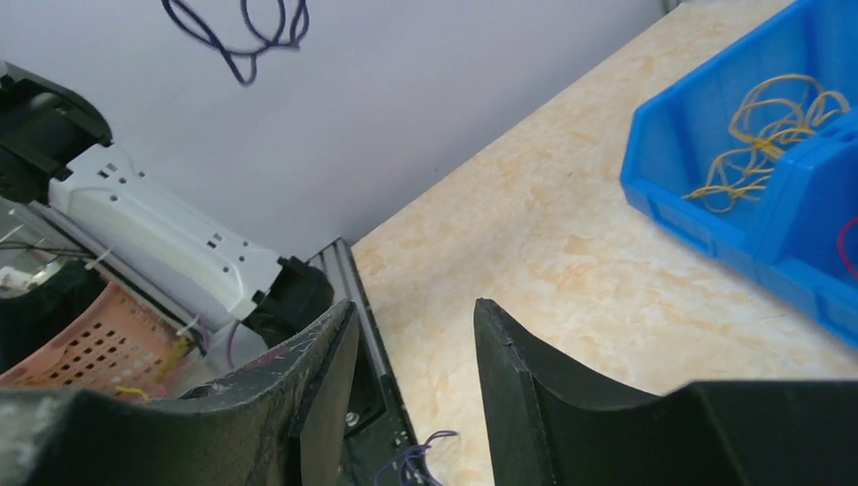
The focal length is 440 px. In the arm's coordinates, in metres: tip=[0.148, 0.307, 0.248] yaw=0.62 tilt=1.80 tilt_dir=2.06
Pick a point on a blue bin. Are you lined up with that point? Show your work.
Blue bin: pixel (770, 238)
Spot straight below the gripper: below the image
Gap right in the image ≈ 0.172 m
Gap up in the image ≈ 0.123 m
Image right, in the arm's axes = (cos(yaw), sin(yaw)) = (cos(0.62), sin(0.62)) = (0.814, 0.581)
Image up, in the arm's axes = (-sin(yaw), cos(yaw)) = (-0.581, 0.814)
Move = gap right · image right + gap up · image up = 0.172 · (0.814, 0.581) + 0.123 · (-0.581, 0.814) = (0.069, 0.200) m
New position = tip + move = (0.148, 0.307) + (0.069, 0.200) = (0.217, 0.507) m
Distance to move = √(0.069² + 0.200²) = 0.212 m
Lined up (within 0.02 m)? 0.212 ≥ 0.02, so no
